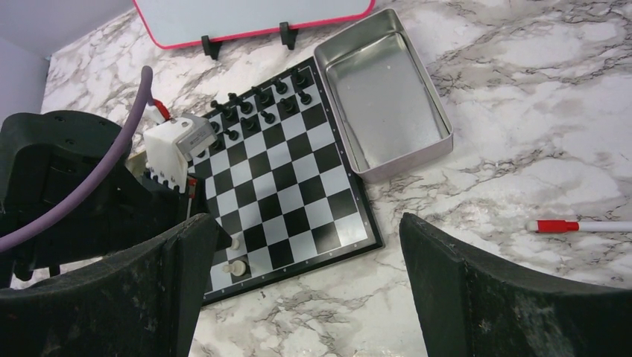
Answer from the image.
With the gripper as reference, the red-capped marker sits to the right.
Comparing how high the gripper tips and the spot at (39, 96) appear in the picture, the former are lower.
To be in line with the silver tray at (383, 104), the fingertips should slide 3.5 inches to the right.
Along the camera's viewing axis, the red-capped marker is 11.9 inches out.
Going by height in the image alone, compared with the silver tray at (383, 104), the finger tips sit lower.
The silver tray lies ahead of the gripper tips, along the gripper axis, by 10.2 inches.
